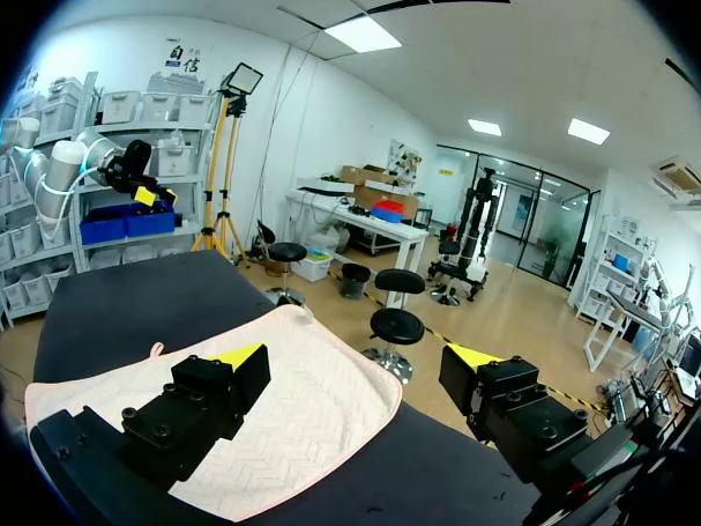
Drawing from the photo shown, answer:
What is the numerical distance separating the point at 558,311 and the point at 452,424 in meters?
2.704

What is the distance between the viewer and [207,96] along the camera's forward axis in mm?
1359

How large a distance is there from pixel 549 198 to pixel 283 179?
4436 millimetres

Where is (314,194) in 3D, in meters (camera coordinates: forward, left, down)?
(2.409, 0.368, -0.697)

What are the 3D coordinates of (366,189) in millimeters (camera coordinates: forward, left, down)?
(2941, -198, -923)

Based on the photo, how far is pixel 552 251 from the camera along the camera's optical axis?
11.020 feet

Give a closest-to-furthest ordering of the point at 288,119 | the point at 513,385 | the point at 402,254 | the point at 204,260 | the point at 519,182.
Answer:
the point at 513,385, the point at 204,260, the point at 402,254, the point at 288,119, the point at 519,182

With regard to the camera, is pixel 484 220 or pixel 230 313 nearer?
pixel 230 313

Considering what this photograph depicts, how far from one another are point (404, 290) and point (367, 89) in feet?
9.737

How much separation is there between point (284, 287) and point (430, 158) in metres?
4.156

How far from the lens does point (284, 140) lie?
232.6cm

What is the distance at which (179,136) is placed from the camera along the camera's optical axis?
1421 mm

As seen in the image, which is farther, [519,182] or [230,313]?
[519,182]

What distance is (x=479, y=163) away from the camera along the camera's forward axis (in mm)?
4136

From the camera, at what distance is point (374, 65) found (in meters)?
2.176

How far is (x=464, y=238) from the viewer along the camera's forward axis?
276.4 centimetres

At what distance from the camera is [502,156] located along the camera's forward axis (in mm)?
3730

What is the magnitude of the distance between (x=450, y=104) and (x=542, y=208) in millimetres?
2550

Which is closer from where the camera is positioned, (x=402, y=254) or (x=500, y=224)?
(x=402, y=254)

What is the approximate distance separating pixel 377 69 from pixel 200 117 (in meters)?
2.114

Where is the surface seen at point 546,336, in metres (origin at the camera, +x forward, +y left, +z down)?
(1.830, -2.033, 0.765)

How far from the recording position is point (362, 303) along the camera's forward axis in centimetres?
207.0

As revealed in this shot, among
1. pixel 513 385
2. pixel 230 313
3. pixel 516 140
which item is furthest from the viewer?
pixel 516 140
